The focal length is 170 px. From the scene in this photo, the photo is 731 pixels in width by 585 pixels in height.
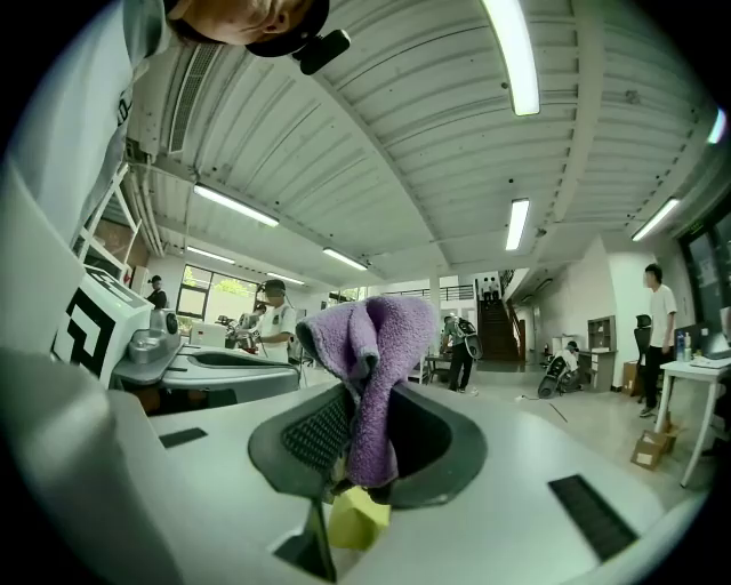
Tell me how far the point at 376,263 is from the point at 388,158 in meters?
3.181

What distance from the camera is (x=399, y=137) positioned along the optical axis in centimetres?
152.0

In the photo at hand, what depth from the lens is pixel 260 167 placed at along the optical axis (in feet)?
6.035

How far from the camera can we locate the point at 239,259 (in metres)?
4.216

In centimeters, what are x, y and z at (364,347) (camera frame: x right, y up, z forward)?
(-0.2, -3.0, 9.3)

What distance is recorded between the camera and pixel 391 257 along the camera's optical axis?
175.09 inches

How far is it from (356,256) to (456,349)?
10.726 feet

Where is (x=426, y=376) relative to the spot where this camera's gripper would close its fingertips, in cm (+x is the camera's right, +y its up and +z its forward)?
(147.8, -204.5, 393.3)

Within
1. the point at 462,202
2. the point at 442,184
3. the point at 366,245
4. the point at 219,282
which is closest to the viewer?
the point at 442,184

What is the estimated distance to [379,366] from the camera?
0.093m

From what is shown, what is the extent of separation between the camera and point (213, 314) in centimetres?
426.5

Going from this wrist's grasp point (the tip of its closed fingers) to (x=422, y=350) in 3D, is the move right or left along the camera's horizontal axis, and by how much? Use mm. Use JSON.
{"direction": "right", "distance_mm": 40}

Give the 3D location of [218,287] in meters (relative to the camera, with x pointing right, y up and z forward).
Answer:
(-4.797, 0.236, 4.437)

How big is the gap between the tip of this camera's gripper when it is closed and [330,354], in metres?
0.027

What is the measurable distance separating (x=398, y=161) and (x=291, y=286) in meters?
5.042

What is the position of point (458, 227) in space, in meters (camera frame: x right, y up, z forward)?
(1.740, 1.303, 3.001)

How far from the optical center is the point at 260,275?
5.273 meters

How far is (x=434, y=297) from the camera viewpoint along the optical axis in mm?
4714

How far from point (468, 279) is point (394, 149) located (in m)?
4.496

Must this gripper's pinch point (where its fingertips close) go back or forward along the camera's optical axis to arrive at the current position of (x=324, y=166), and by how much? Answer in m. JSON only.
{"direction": "forward", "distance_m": 1.833}

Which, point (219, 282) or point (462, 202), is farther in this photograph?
point (219, 282)

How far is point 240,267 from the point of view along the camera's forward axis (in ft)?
15.878

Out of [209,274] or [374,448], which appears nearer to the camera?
[374,448]

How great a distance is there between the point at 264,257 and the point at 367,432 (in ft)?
17.777

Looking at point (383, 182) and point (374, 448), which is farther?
point (383, 182)

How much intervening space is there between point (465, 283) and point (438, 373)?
2846mm

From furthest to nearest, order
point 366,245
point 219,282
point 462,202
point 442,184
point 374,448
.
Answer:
point 219,282
point 366,245
point 462,202
point 442,184
point 374,448
